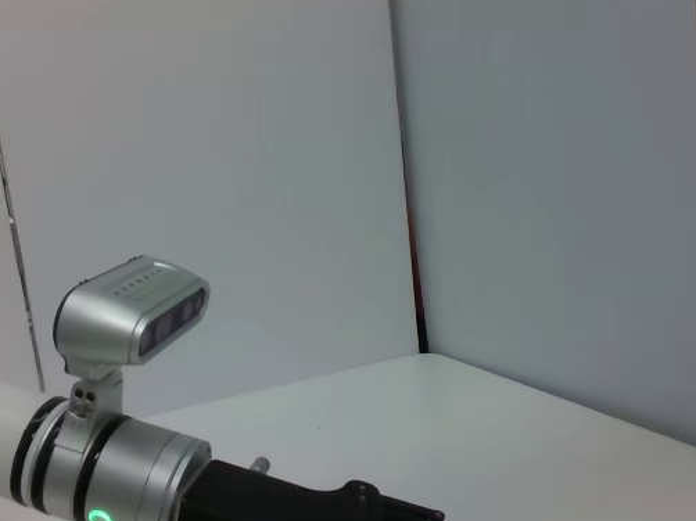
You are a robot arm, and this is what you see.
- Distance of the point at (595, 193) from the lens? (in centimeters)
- about 67.8 cm
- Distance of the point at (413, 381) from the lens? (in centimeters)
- about 84.8 cm
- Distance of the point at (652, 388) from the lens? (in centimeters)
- about 66.1 cm
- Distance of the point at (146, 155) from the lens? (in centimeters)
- about 79.6 cm
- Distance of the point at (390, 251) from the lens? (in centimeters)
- about 92.6 cm
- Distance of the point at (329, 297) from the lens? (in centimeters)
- about 90.0 cm
